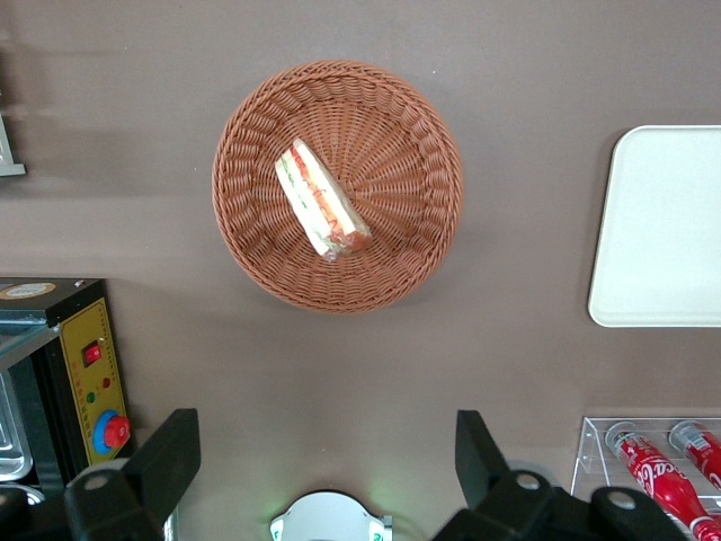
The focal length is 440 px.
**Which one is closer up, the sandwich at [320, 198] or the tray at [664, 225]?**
The sandwich.

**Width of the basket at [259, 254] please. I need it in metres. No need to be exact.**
About 0.29 metres.

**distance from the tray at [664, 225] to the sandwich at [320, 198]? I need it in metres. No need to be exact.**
About 0.45 metres.

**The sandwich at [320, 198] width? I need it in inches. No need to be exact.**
About 2 inches.

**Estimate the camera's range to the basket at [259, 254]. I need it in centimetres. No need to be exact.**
About 56 centimetres.

